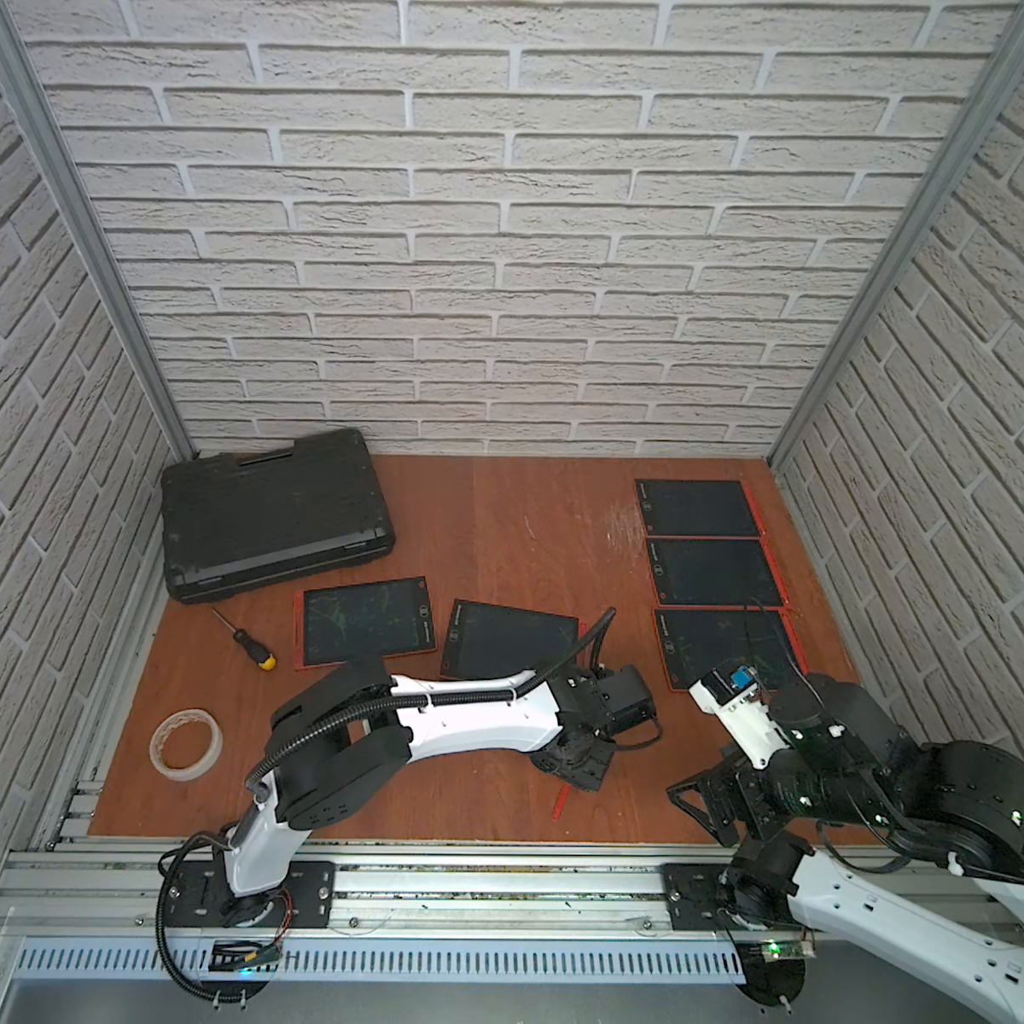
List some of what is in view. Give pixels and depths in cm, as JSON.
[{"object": "black plastic tool case", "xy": [316, 503], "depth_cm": 107.8}]
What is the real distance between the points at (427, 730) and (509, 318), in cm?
75.2
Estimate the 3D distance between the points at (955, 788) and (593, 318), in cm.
81.3
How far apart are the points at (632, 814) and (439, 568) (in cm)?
47.7
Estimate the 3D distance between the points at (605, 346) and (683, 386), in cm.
19.0
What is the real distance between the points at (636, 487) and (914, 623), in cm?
48.0
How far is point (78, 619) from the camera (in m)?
0.916
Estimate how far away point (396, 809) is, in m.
0.823
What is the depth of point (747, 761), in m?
0.562
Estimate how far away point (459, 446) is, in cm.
125.1
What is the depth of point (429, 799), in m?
0.831
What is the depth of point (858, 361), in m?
1.038
